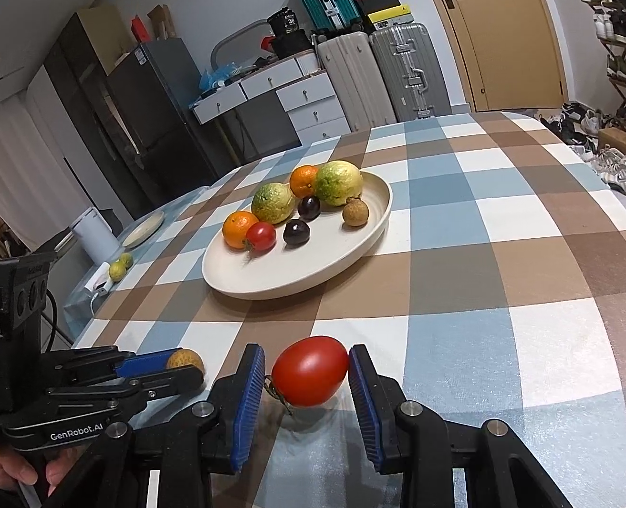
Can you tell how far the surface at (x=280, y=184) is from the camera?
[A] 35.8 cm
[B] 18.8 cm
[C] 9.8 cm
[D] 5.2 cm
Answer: A
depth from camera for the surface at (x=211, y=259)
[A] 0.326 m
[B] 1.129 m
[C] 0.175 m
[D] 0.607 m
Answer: A
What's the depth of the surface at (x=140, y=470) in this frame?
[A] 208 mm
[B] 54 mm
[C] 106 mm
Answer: B
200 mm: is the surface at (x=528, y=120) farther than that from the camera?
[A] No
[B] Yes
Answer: B
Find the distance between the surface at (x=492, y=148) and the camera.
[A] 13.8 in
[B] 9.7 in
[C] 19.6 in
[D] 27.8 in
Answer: A
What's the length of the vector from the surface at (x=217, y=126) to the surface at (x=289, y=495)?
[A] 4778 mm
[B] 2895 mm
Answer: B
